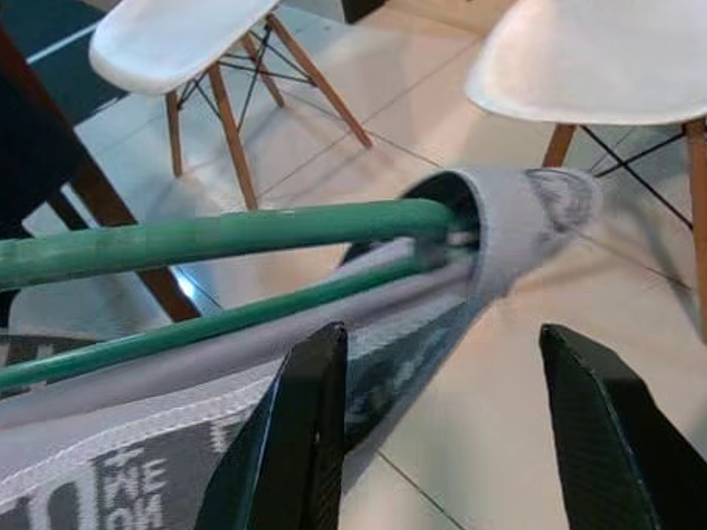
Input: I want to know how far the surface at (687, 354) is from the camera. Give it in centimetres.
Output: Around 88.2 centimeters
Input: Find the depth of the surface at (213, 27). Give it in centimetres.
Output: Around 106.4 centimeters
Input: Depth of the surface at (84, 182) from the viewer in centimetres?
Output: Around 77.0 centimeters
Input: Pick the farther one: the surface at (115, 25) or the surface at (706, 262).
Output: The surface at (115, 25)
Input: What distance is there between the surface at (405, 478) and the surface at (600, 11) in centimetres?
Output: Around 71.2 centimeters
